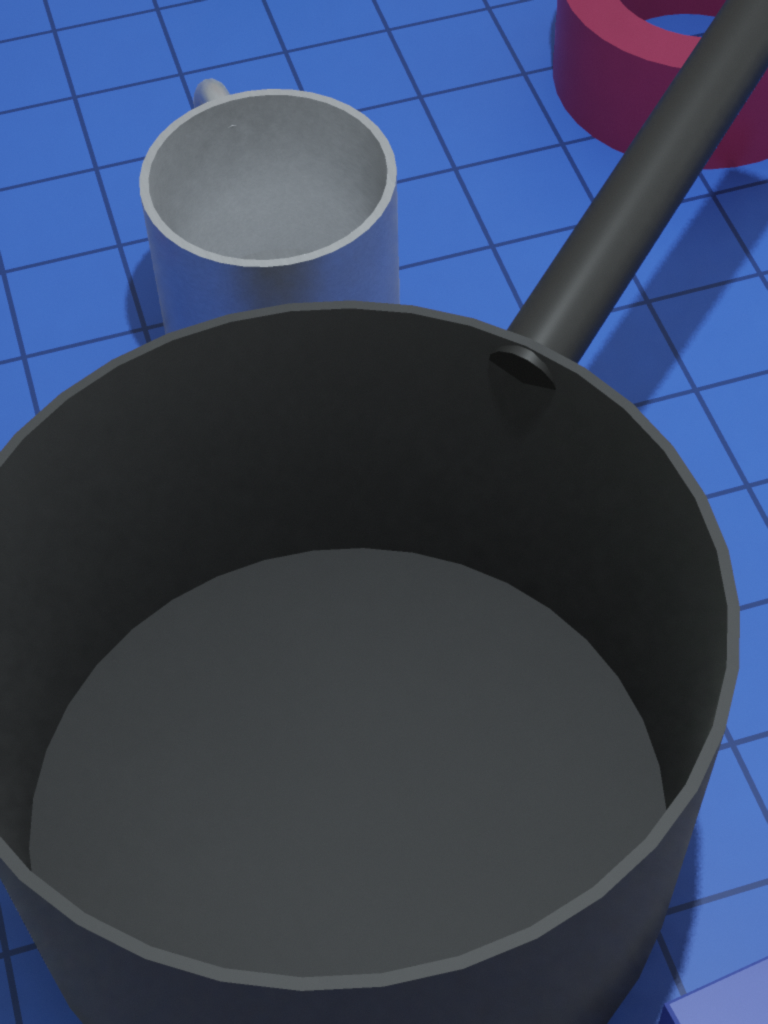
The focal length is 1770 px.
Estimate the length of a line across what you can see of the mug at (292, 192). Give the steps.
Physical span: about 8.3 cm
Edges: (143, 211), (396, 179)
Span in the image = sqrt((396 - 143)^2 + (211 - 179)^2) = 255 px
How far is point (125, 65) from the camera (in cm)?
73.4
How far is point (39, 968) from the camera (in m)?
0.501
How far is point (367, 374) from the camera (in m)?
0.514
